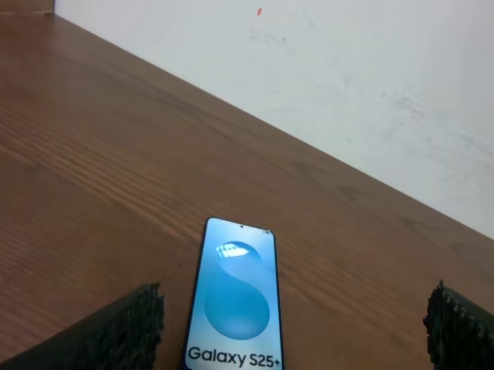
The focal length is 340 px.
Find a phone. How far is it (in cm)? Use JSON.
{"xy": [235, 322], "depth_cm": 26.3}
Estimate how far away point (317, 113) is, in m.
0.60
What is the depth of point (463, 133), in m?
0.57
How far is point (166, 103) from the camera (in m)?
0.52
